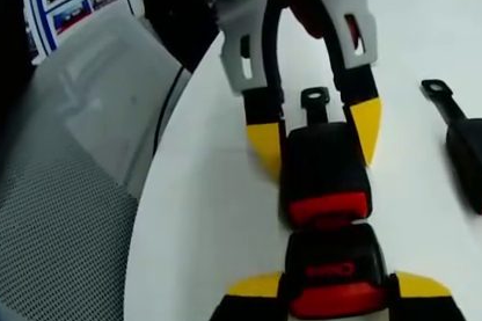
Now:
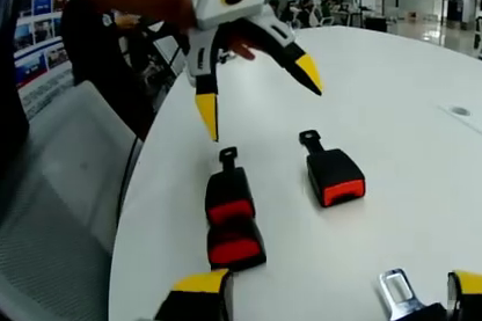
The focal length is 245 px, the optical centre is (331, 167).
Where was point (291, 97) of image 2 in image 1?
[394, 32]
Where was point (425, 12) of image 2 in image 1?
out of view
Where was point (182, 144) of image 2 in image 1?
hidden
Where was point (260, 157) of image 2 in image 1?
hidden
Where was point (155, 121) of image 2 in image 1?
[209, 49]
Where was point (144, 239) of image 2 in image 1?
[172, 227]
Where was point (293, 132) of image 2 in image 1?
[410, 77]
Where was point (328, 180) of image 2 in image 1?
out of view
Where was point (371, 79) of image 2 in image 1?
out of view
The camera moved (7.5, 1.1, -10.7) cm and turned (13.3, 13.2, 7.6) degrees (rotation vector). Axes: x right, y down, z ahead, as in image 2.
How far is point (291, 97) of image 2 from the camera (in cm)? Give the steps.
Match in image 1: (394, 32)
Lens distortion: too large to triangulate
Estimated depth ≈ 49.2 cm
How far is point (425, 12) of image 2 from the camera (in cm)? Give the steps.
Match in image 1: out of view, so can't triangulate
Estimated depth ≈ 470.8 cm
